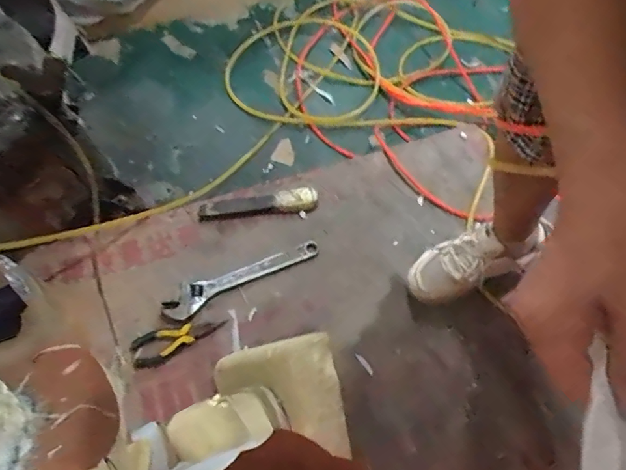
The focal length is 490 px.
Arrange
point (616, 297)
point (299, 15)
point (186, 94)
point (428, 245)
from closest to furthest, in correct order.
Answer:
point (616, 297) < point (428, 245) < point (186, 94) < point (299, 15)

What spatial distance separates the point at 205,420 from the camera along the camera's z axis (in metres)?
0.554

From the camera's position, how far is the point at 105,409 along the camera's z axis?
348mm

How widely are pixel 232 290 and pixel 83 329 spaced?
23.9 centimetres

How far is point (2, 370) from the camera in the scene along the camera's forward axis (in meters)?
0.653

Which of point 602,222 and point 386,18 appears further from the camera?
point 386,18

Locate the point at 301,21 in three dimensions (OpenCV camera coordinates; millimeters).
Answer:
(-30, -566, 1294)

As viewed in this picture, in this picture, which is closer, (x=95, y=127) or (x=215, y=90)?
(x=95, y=127)

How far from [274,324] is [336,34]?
82.0 centimetres

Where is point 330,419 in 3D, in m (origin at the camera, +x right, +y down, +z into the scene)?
(0.019, 0.197, 0.521)

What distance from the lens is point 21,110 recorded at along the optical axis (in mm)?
683

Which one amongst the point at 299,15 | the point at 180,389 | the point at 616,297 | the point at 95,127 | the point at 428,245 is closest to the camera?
the point at 616,297

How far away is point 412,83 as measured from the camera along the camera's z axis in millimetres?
1210

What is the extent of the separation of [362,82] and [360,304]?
0.611 meters

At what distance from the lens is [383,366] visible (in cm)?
78.4

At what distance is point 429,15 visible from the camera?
1310 mm

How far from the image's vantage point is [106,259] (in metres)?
0.837

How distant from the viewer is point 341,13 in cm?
129.8

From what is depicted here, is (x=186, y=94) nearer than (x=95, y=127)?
No

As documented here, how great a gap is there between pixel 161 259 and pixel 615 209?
2.444 feet

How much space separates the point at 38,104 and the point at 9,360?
0.349 m

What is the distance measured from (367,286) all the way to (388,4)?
85.9 centimetres

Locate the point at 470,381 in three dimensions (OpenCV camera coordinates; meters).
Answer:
(0.247, 0.228, 0.763)
